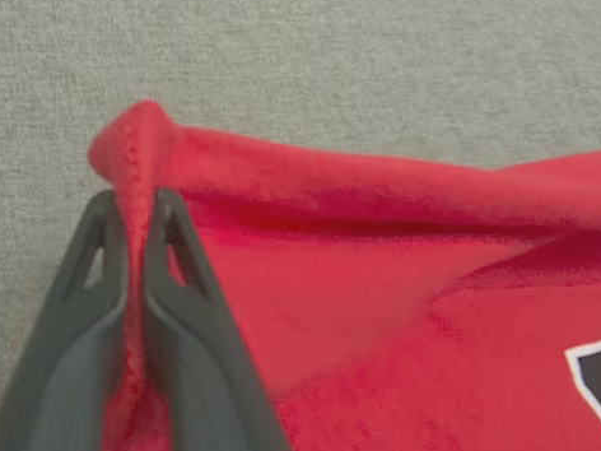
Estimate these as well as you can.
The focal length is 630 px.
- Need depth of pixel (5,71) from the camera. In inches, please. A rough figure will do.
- Approximately 6 inches.
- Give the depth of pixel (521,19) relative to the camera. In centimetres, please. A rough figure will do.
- Somewhere near 27 centimetres.
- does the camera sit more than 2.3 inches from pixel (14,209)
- yes
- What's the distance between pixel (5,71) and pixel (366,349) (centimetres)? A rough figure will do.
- Around 12 centimetres, point to point.
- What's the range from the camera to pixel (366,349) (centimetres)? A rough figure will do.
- It's about 16 centimetres away.
